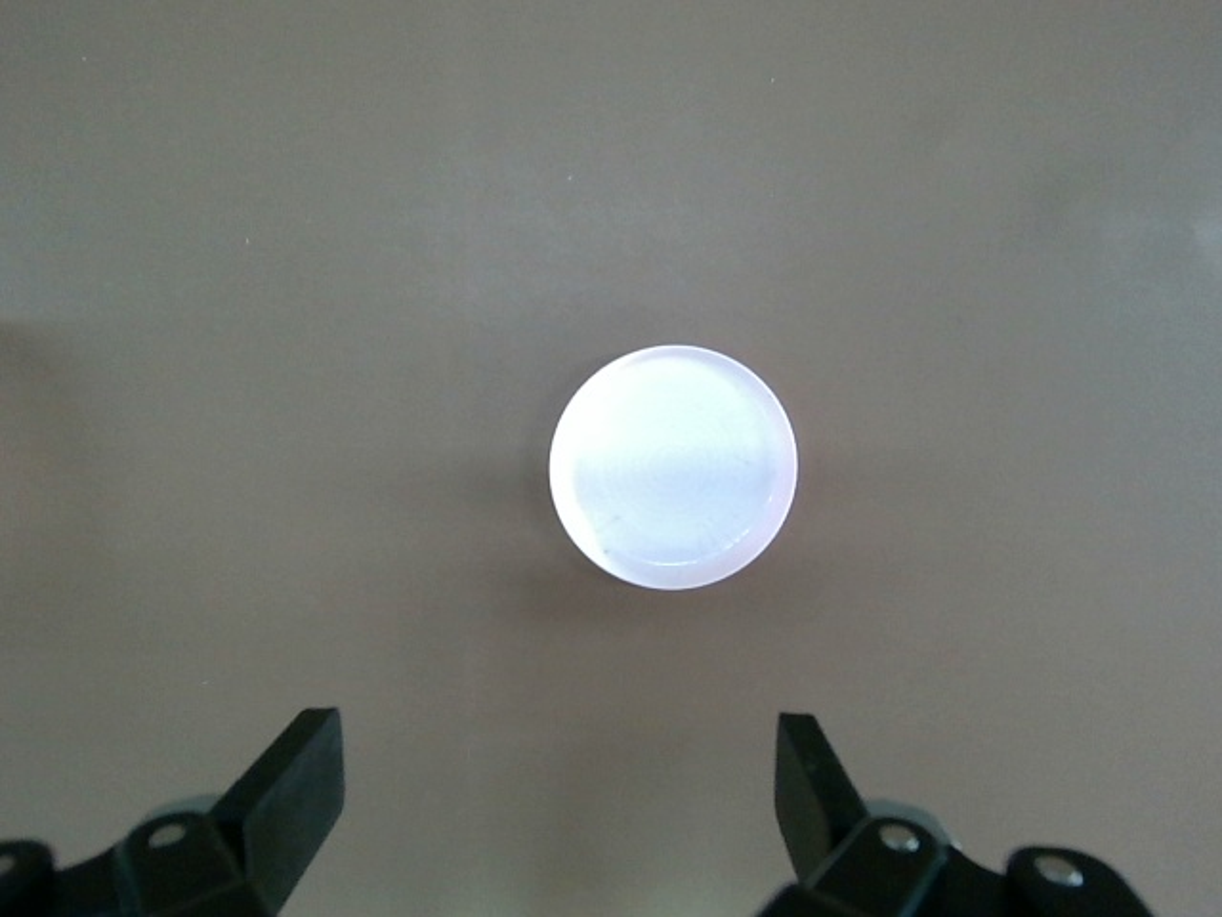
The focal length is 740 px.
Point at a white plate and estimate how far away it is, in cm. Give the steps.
Pixel: (673, 447)
Opposite edges: (586, 554), (760, 380)
Apparent span = √((760 - 586)² + (554 - 380)²) = 246 px
Real span ≈ 18.6 cm
Distance from the camera = focal length · real span / apparent span = 740 · 18.6 / 246 = 56.0 cm
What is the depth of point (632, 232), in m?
0.541
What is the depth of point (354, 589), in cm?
58.3
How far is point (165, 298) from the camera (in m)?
0.546
